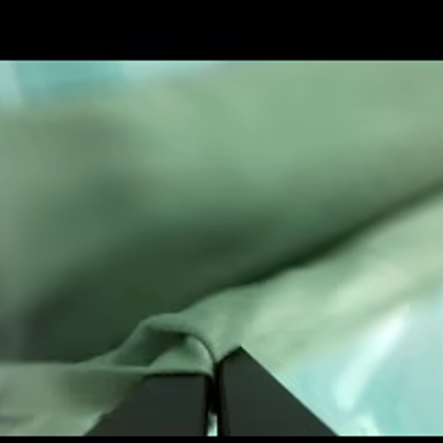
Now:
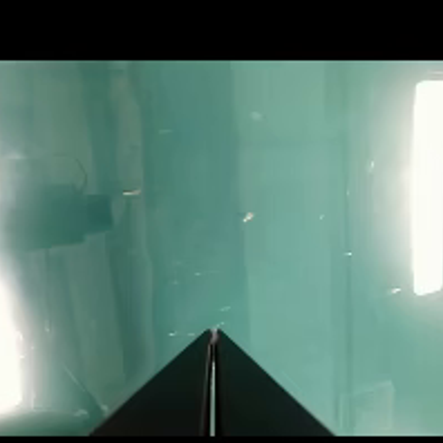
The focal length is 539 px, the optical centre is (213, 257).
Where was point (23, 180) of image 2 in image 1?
out of view
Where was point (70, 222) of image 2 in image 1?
out of view
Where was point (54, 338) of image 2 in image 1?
out of view
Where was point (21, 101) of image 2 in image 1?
out of view
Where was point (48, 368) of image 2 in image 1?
out of view
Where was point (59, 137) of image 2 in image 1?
out of view
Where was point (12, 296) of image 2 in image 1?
out of view
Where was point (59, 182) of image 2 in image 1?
out of view
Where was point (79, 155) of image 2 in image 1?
out of view
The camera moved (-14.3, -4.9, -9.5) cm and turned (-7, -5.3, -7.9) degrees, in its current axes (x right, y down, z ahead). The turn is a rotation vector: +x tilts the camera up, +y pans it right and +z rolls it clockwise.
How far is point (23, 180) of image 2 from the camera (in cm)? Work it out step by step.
In image 1: out of view, so can't triangulate
Estimated depth ≈ 30.2 cm
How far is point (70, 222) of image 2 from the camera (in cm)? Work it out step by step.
In image 1: out of view, so can't triangulate
Estimated depth ≈ 31.5 cm
